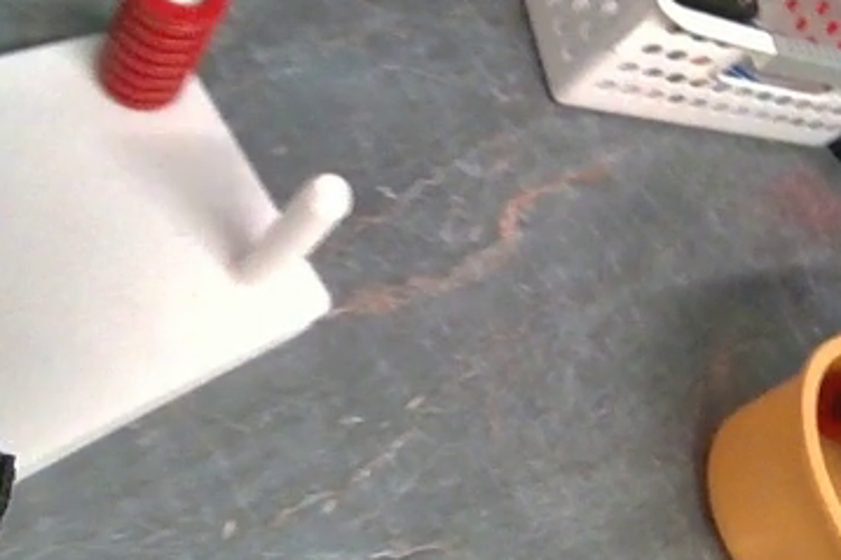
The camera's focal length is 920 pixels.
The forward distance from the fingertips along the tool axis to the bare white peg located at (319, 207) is 14.9 centimeters.
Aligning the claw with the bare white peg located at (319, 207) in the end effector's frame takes 3.5 centimeters left and 4.5 centimeters down.
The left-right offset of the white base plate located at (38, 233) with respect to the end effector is 12.0 centimeters left.
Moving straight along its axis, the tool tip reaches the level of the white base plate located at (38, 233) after 16.0 centimeters.
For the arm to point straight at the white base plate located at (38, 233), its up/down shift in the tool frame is 6.0 centimeters down.
